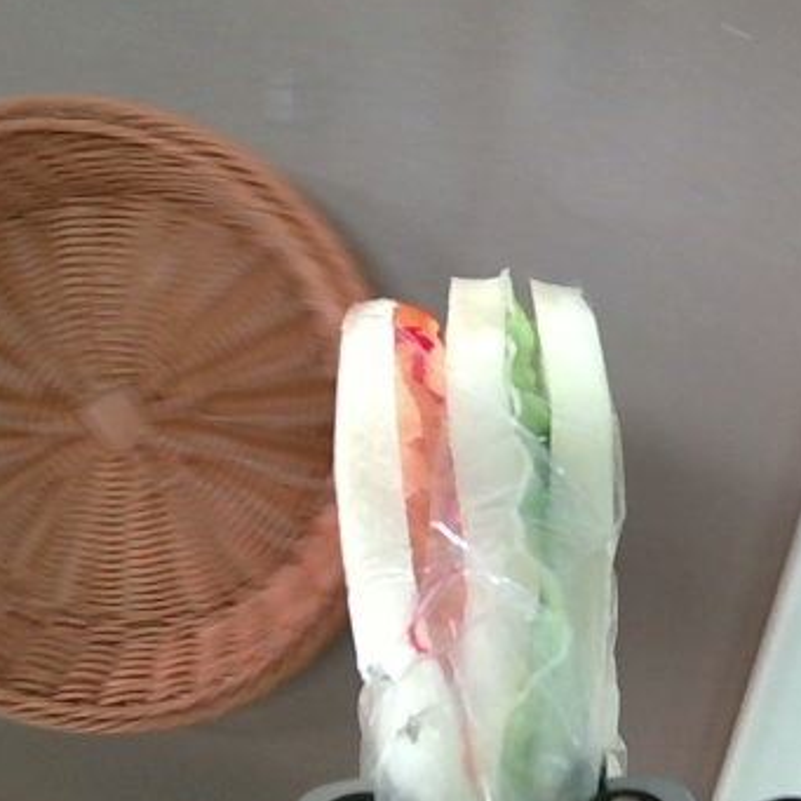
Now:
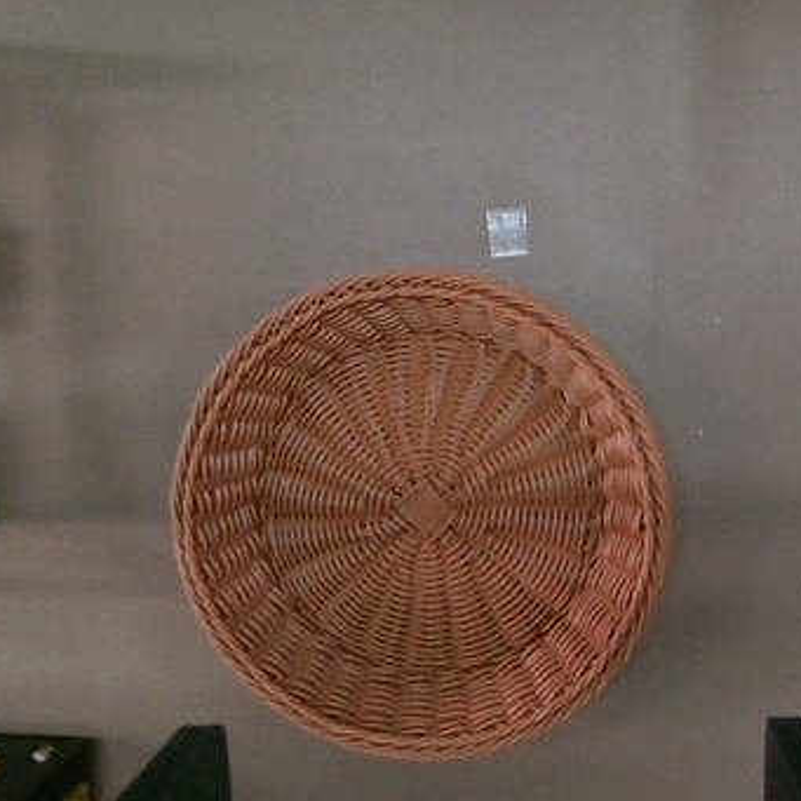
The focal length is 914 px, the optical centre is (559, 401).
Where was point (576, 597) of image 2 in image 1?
[282, 570]
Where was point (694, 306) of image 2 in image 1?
[509, 247]
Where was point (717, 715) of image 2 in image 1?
hidden
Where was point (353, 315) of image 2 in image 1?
[59, 149]
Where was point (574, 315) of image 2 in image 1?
[358, 223]
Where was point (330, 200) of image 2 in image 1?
[85, 2]
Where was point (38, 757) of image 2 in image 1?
out of view
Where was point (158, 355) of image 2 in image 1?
out of view
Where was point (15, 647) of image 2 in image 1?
out of view
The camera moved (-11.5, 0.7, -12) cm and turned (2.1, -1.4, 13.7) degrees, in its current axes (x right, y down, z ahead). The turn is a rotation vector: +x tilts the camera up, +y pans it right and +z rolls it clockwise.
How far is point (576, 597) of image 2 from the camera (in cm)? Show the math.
Same point in image 1: (282, 570)
Lens distortion: small
Without the rotation = (282, 570) rotated by (-2.1, 1.4, -13.7) degrees = (356, 662)
Parallax in x = 356 - 576 = -220 px
Pixels from centre = 356 - 559 = -203 px
Depth = (focal length * move right - pixels from centre * move ahead) / parallax = (914 * (-11.5) - (-203) * (-12)) / (-220) = (-10511 - 2436) / (-220) = -12947 / (-220) = 58.9 cm
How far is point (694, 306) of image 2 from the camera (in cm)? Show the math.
Same point in image 1: (509, 247)
Lens distortion: small
Without the rotation = (509, 247) rotated by (-2.1, 1.4, -13.7) degrees = (501, 295)
Parallax in x = 501 - 694 = -193 px
Pixels from centre = 501 - 559 = -58 px
Depth = (focal length * move right - pixels from centre * move ahead) / parallax = (914 * (-11.5) - (-58) * (-12)) / (-193) = (-10511 - 696) / (-193) = -11207 / (-193) = 58.1 cm
